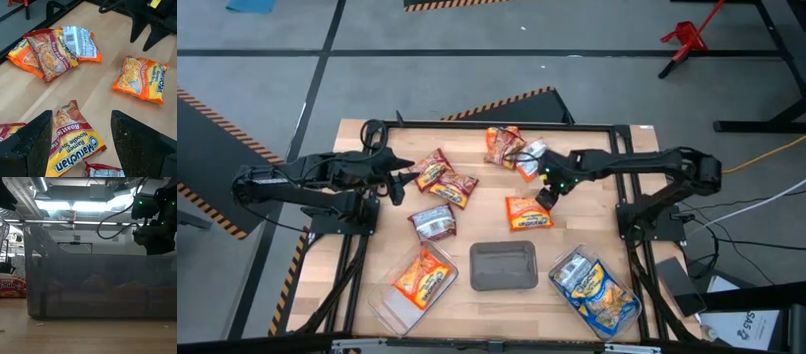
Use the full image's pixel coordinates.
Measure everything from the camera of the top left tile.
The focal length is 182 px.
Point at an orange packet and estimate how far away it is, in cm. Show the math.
Pixel: (141, 79)
Edges: (121, 73), (163, 83)
Span in the image = √((163 − 121)² + (83 − 73)²) = 43 px
Real span ≈ 10.3 cm
Distance from the camera = focal length × real span / span in the image = 182 × 10.3 / 43 = 43.6 cm
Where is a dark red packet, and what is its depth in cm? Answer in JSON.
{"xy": [71, 142], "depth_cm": 30.9}
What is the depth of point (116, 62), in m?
0.521
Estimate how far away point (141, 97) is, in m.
0.426
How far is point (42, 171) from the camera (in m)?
0.081
